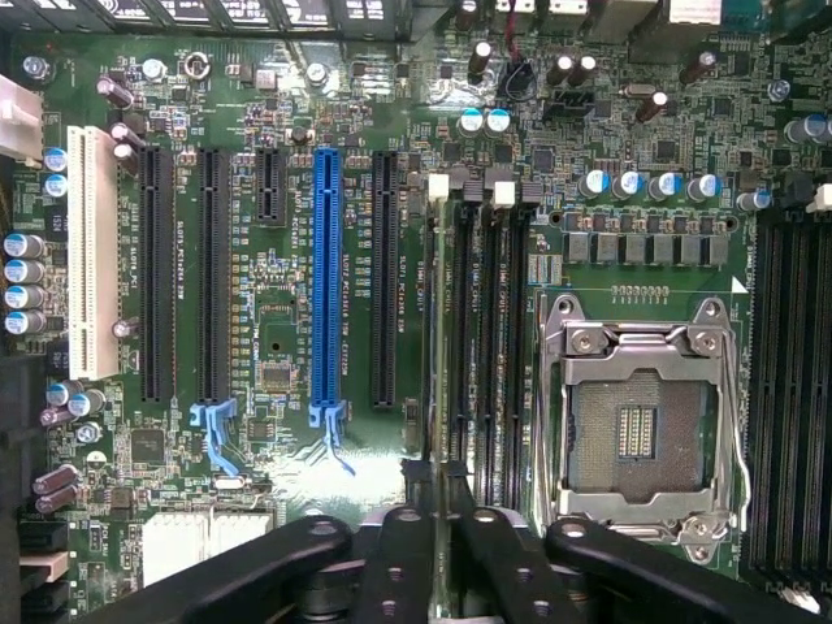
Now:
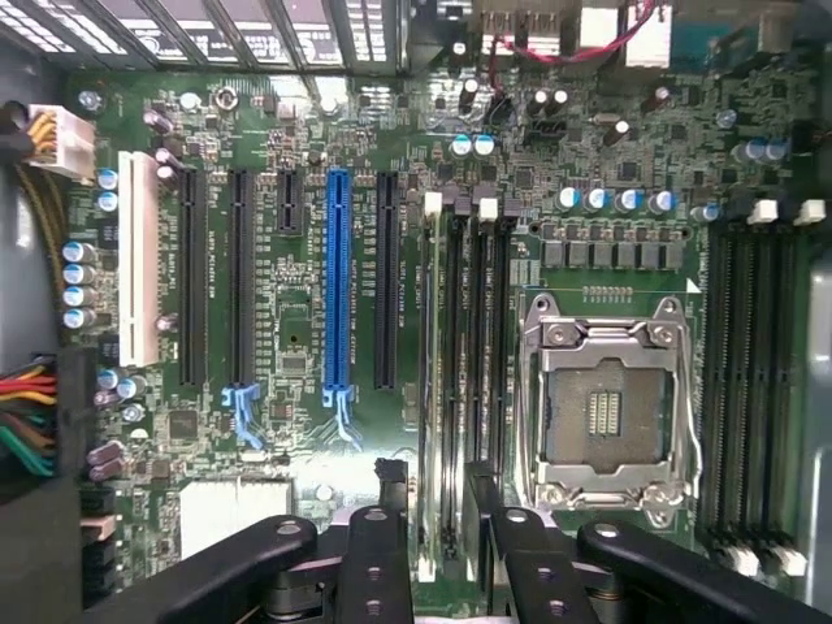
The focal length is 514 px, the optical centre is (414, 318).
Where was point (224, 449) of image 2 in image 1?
[195, 474]
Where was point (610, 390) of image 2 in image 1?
[643, 406]
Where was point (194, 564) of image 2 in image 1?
on the gripper
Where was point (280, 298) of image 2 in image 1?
[259, 299]
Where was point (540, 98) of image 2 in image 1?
[563, 64]
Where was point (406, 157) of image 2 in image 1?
[406, 135]
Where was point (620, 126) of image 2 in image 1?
[658, 98]
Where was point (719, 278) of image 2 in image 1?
[770, 276]
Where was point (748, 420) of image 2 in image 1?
[802, 440]
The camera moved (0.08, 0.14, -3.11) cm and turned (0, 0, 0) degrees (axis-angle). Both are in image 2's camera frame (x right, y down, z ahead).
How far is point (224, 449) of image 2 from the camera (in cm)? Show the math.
Same point in image 1: (195, 474)
Lens distortion: small
With the camera's turn undone = (195, 474) rotated by (0, 0, 0) degrees = (195, 474)
Shift in x = 195 − 224 = -29 px
Pixels from centre = 195 − 414 = -219 px
Depth = (focal length × move right − pixels from centre × move ahead) ÷ shift = (514 × 0.08 − (-219) × (-3.11)) ÷ (-29) = (41.12 − 681.09) ÷ (-29) = -639.97 ÷ (-29) = 22.1 cm
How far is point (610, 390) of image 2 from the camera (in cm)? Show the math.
Same point in image 1: (643, 406)
Lens distortion: small
With the camera's turn undone = (643, 406) rotated by (0, 0, 0) degrees = (643, 406)
Shift in x = 643 − 610 = 33 px
Pixels from centre = 643 − 414 = 229 px
Depth = (focal length × move right − pixels from centre × move ahead) ÷ shift = (514 × 0.08 − 229 × (-3.11)) ÷ 33 = (41.12 − (-712.19)) ÷ 33 = 753.31 ÷ 33 = 22.8 cm
